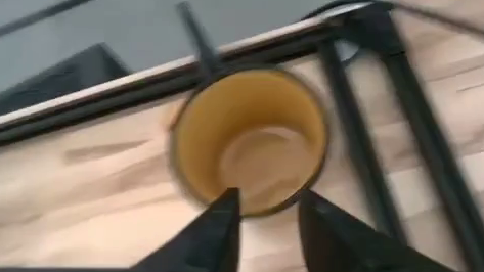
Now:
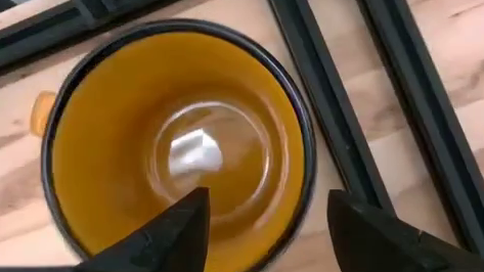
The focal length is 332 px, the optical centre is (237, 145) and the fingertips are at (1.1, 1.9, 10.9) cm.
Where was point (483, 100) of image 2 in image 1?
out of view
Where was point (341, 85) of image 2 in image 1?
[370, 127]
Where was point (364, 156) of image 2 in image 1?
[384, 179]
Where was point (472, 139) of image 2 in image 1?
[477, 181]
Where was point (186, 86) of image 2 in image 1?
[257, 115]
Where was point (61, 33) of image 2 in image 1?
[184, 81]
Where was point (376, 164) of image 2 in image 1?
[394, 189]
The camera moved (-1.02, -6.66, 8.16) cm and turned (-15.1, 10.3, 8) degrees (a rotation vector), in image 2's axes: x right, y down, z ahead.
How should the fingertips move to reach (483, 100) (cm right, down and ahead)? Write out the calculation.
In image 1: out of view, so can't triangulate
Estimated depth ≈ 21.5 cm
Right of the camera ≈ 16.1 cm
Down from the camera ≈ -3.0 cm
From the fingertips = (right, down, depth) − fingertips = (16.1, -3.0, 21.5) − (1.1, 1.9, 10.9) = (15.0, -4.9, 10.6) cm
If I closed now, would that point be between the fingertips? no
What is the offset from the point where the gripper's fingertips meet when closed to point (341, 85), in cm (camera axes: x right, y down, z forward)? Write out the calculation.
In image 1: (370, 127)
Lens distortion: small
With the camera's turn undone = (370, 127) rotated by (15.1, -10.3, -8) degrees = (300, 25)
Parallax in y = 25 − 85 = -60 px
Pixels from centre = 25 − 145 = -120 px
Depth = (focal length × move down − pixels from centre × move ahead) ÷ parallax = (332 × (-6.66) − (-120) × 8.16) ÷ (-60) = (-2211.12 − (-979.2)) ÷ (-60) = -1231.92 ÷ (-60) = 20.5 cm
Right of the camera = (x − centre x) × depth ÷ focal length = (341 − 237) × 20.5 ÷ 332 = 6.4 cm
Down from the camera = (y − centre y) × depth ÷ focal length = (85 − 145) × 20.5 ÷ 332 = -3.7 cm
From the fingertips = (right, down, depth) − fingertips = (6.4, -3.7, 20.5) − (1.1, 1.9, 10.9) = (5.3, -5.6, 9.6) cm
If I closed now, would that point be between the fingertips? no
